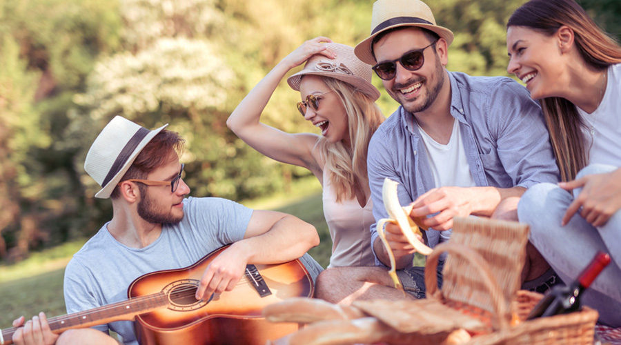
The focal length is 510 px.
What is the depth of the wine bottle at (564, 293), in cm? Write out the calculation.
Edges: (526, 320), (610, 256)
Actual span ~ 33.4 cm
Span in the image = sqrt((610 - 526)**2 + (320 - 256)**2) = 106 px
Depth = focal length * actual span / span in the image = 510 * 33.4 / 106 = 160.7 cm
